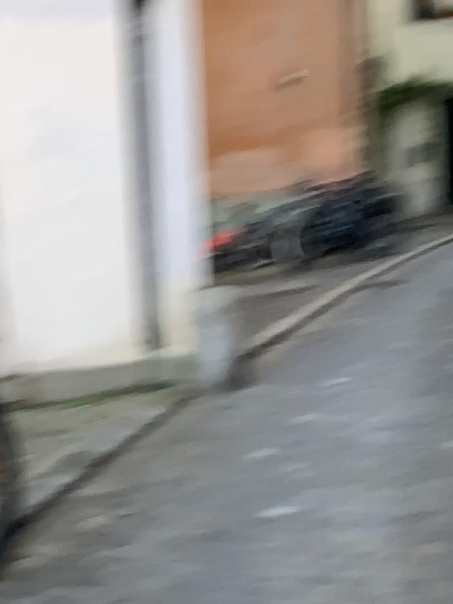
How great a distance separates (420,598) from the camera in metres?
3.25

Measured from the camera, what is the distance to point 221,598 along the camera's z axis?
328 cm

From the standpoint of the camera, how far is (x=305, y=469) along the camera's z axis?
4667 mm

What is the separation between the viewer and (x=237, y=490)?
173 inches

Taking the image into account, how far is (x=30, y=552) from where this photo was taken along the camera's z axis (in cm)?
373
